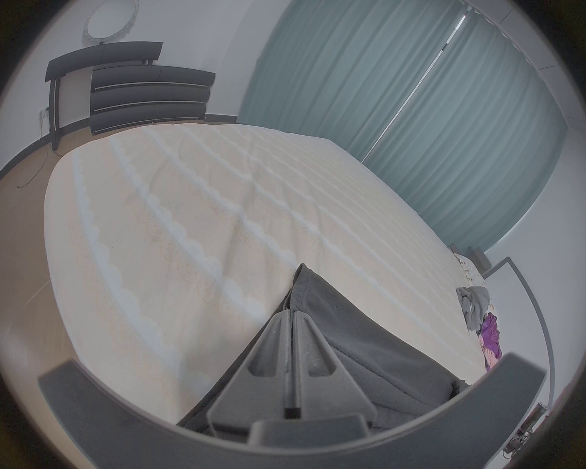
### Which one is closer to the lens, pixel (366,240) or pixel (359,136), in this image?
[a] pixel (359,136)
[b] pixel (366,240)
[b] pixel (366,240)

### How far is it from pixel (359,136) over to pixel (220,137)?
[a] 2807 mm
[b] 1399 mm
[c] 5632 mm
[b] 1399 mm

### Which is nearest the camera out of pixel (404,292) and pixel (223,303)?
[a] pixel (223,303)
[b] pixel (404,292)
[a] pixel (223,303)

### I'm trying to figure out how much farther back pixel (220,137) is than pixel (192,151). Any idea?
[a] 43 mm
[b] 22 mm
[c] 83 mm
[c] 83 mm

